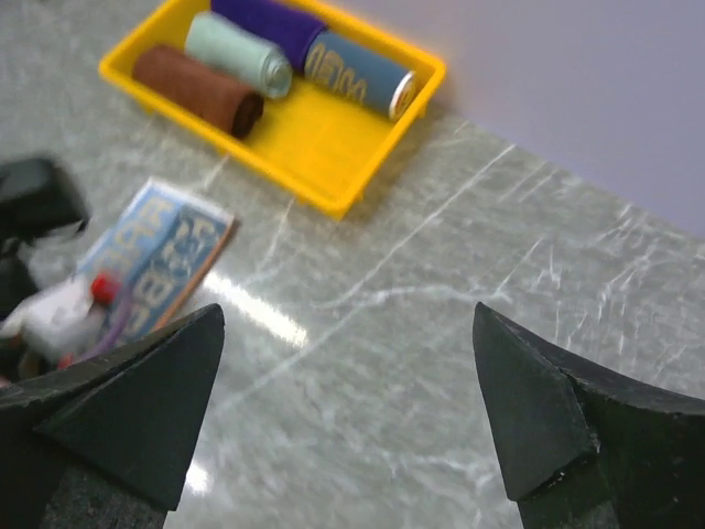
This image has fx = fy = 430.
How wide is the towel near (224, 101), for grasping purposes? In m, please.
0.06 metres
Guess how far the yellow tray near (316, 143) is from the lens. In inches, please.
22 inches
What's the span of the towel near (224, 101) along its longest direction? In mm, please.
163 millimetres
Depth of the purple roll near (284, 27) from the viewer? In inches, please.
22 inches
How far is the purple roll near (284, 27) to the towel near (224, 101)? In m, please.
0.14 metres
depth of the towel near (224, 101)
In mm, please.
511 millimetres
